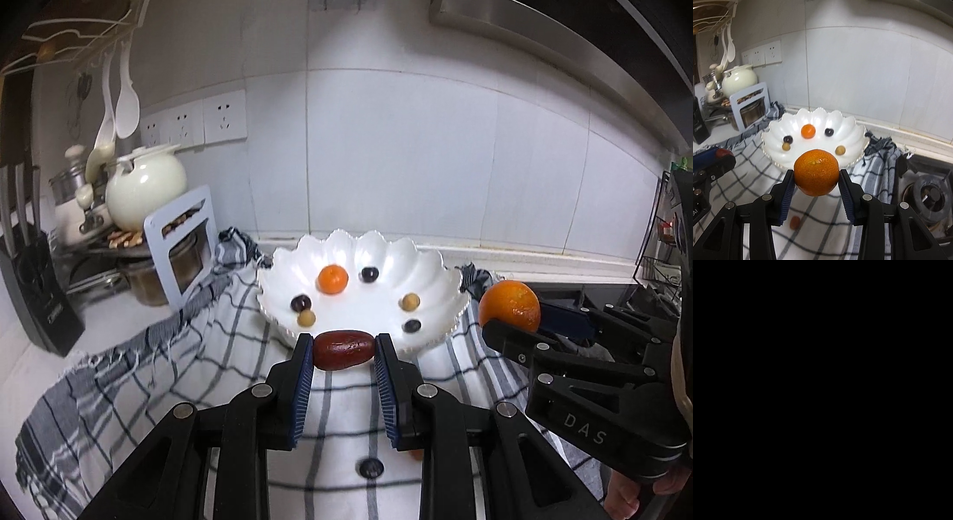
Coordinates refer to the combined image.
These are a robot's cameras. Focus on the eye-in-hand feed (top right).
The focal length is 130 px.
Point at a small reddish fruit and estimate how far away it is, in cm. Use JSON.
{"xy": [794, 221], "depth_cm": 19.7}
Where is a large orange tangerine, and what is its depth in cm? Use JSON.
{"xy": [816, 172], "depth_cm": 10.3}
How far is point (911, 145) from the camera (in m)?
0.366
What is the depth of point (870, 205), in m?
0.066
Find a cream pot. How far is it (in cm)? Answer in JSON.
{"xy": [738, 80], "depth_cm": 38.5}
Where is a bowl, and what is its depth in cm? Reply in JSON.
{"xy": [848, 127], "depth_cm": 40.0}
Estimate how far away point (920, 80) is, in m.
0.262
